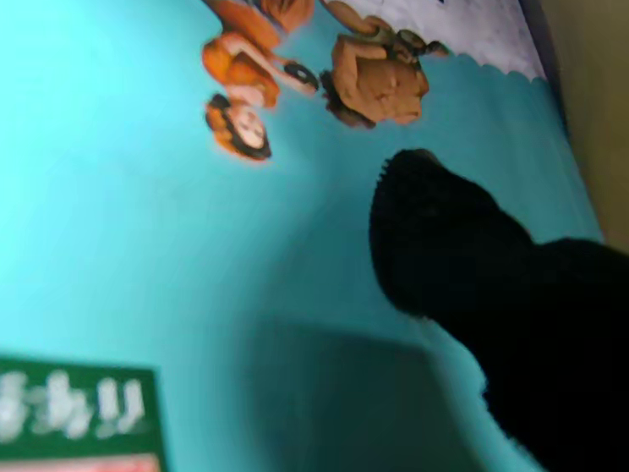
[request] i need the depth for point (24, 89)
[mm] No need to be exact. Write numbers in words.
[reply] Seventy-nine millimetres
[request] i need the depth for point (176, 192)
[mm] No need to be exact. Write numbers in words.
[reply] Eighty-five millimetres
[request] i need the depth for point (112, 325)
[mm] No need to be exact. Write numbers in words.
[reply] Seventy-two millimetres
